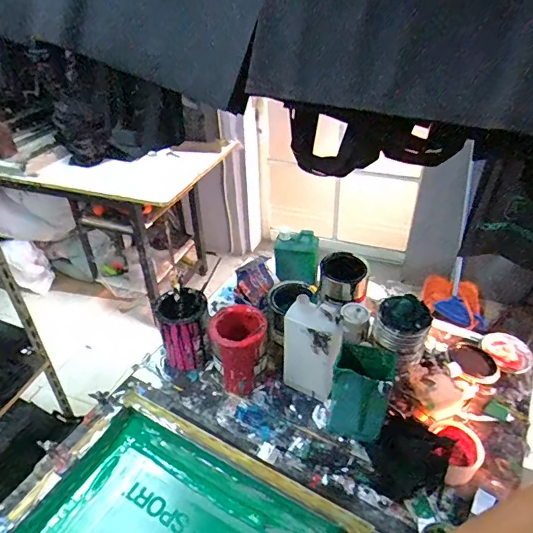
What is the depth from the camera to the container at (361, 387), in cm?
75.0
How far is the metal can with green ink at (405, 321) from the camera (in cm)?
85.0
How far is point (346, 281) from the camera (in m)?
0.905
